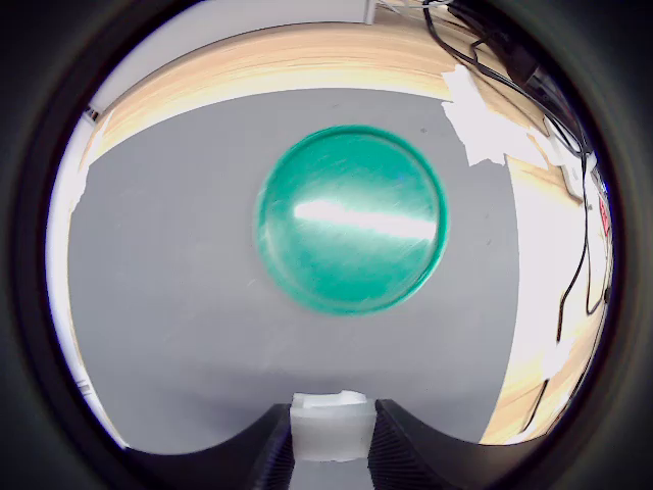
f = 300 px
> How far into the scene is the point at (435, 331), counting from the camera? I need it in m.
around 0.124 m
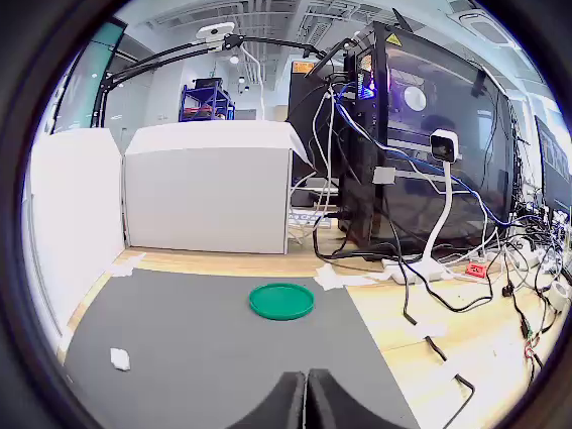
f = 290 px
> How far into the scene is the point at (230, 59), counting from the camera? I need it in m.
around 4.400 m
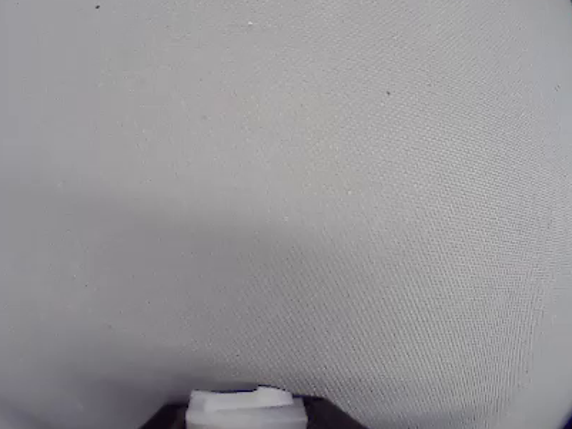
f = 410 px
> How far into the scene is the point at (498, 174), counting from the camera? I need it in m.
around 0.079 m
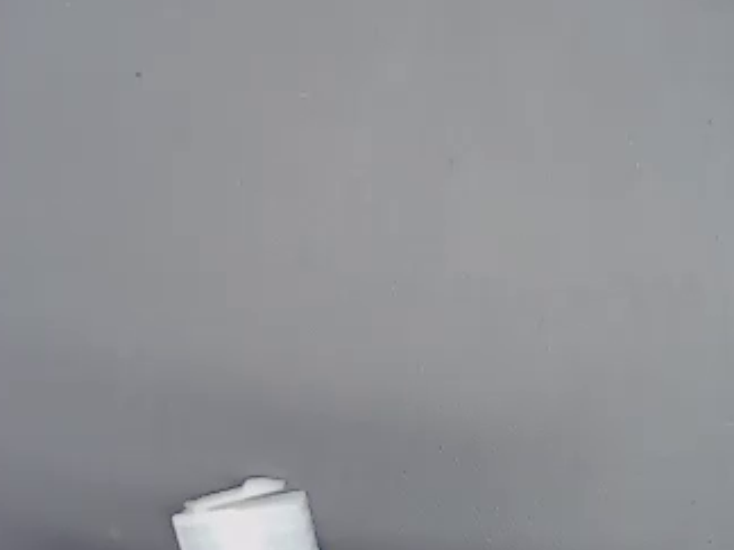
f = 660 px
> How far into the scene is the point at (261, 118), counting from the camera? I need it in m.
around 0.123 m
